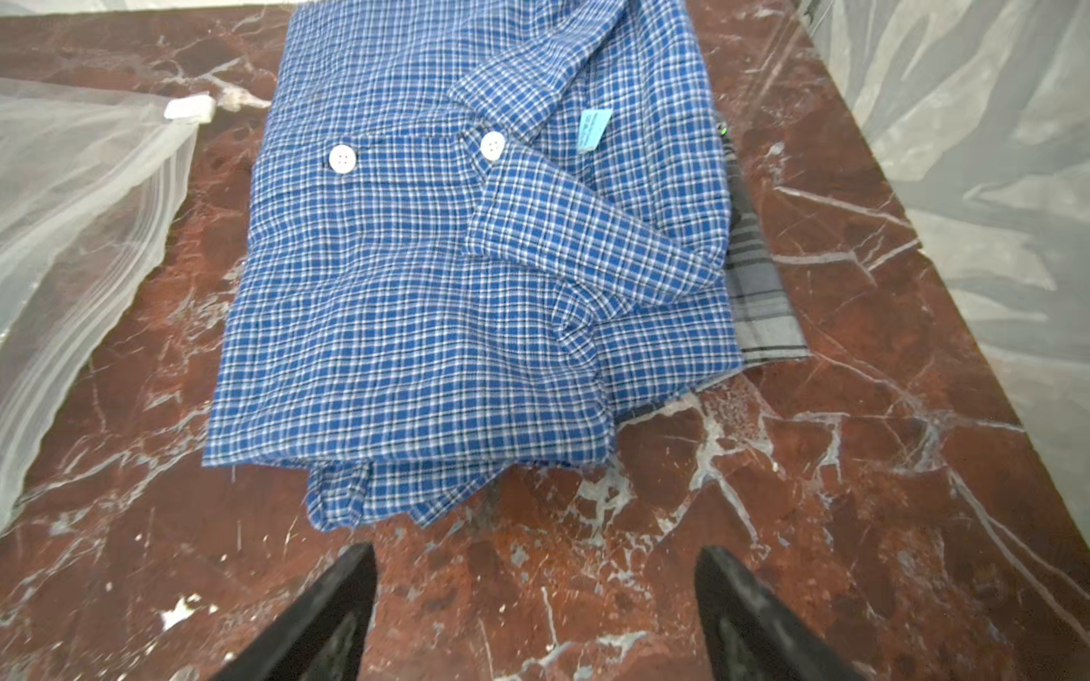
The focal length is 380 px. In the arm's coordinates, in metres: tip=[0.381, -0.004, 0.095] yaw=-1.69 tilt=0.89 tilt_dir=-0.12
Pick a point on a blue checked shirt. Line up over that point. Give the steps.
Blue checked shirt: at (471, 303)
Spot straight below the gripper: (536, 547)
Offset right in the picture ≈ -0.030 m
Offset up in the picture ≈ 0.092 m
Picture right, in the arm's axes = (cos(yaw), sin(yaw)) = (cos(-1.69), sin(-1.69)) = (-0.119, -0.993)
Picture up, in the arm's axes = (-sin(yaw), cos(yaw)) = (0.993, -0.119)
Move = offset right × picture right + offset up × picture up = -0.030 × (-0.119, -0.993) + 0.092 × (0.993, -0.119) = (0.095, 0.019) m
Target = tip + move = (0.381, -0.004) + (0.095, 0.019) = (0.476, 0.015) m
Length of the move = √(0.095² + 0.019²) = 0.097 m
Already lined up (within 0.02 m)? 0.097 ≥ 0.02, so no
